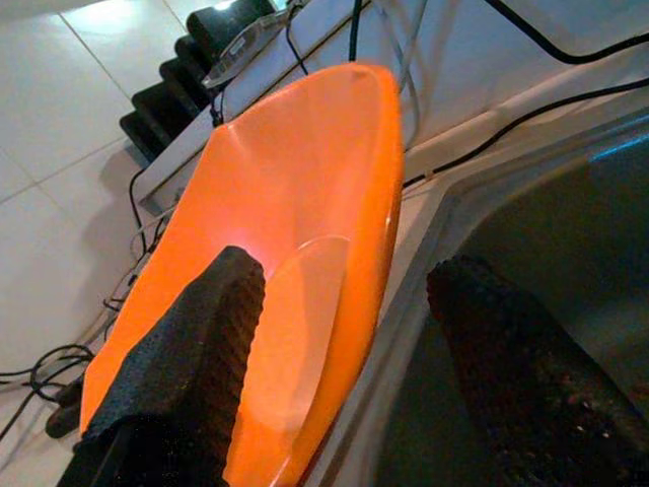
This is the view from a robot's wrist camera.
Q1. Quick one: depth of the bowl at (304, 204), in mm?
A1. 208 mm

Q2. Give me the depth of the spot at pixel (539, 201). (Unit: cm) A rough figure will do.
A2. 33 cm

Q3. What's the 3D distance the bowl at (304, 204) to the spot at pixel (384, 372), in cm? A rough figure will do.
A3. 12 cm

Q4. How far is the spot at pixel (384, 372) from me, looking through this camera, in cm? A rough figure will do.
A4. 25 cm

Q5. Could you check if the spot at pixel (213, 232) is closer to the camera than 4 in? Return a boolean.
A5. False

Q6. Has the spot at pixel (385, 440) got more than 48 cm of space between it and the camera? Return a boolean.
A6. False

